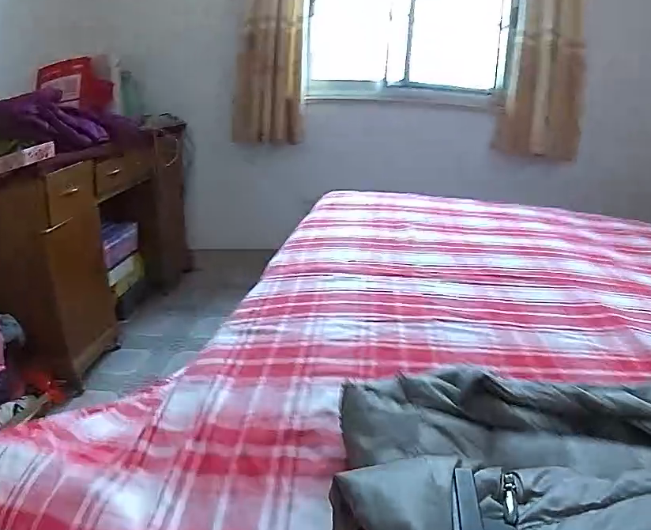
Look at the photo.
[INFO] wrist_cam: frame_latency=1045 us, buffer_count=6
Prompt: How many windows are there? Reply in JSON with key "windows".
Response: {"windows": 1}

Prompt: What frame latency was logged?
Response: 1045 us

Prompt: How far apart, point to point, are pixel (472, 117) and the red plaid blanket seen at (68, 526)? I need it in cm. Roughly is fine. Digits only.
Response: 220

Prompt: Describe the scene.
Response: A bedroom has a large bed covered with a red and white plaid cloth, with a grey padded jacket lying on it. A wooden desk stands on the left with purple fabric and other items on top. A bright window with tan curtains is in the far wall.

Prompt: The red plaid blanket seen at (68, 526) and pixel (293, 283): which of them is farther from the lens?
Response: pixel (293, 283)

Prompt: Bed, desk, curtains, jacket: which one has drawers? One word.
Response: Desk

